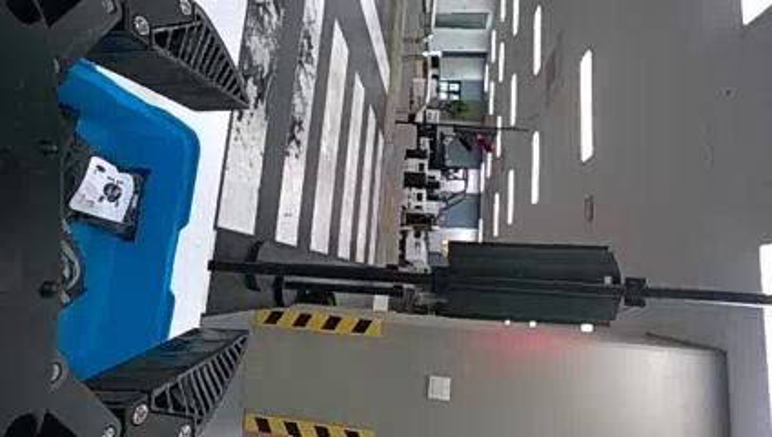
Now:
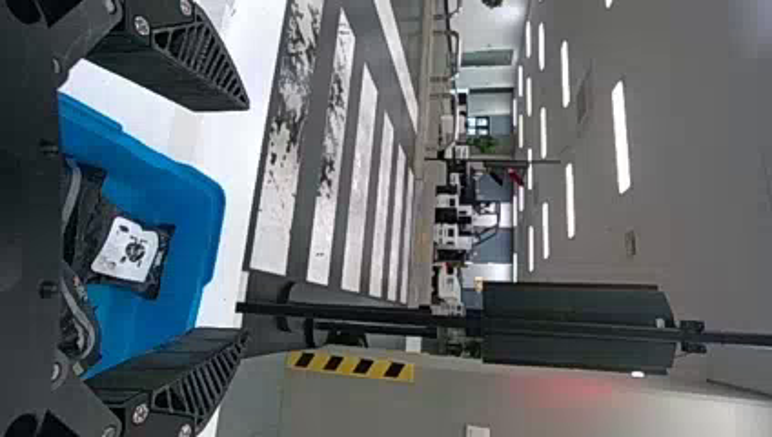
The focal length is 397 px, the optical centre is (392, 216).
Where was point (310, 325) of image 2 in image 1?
[279, 284]
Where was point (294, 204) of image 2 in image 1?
[262, 163]
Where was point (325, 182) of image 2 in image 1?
[293, 142]
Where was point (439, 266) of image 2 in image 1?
[407, 230]
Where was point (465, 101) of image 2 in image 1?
[437, 64]
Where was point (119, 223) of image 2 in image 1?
[95, 162]
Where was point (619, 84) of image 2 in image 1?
[588, 55]
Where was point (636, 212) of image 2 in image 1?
[596, 180]
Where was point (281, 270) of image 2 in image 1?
[250, 229]
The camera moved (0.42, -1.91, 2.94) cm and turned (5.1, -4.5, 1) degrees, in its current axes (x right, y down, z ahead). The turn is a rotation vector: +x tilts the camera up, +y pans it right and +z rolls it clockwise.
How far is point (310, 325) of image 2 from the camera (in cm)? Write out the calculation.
Same point in image 1: (279, 284)
Lens distortion: small
Without the rotation = (279, 284) rotated by (-5.1, 4.5, -1) degrees = (312, 321)
Shift in y = 321 - 325 = -4 px, too small to triangulate
Depth ~ 276.3 cm
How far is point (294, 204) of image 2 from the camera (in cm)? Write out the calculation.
Same point in image 1: (262, 163)
Lens distortion: small
Without the rotation = (262, 163) rotated by (-5.1, 4.5, -1) degrees = (296, 201)
Shift in y = 201 - 204 = -3 px, too small to triangulate
Depth ~ 252.6 cm
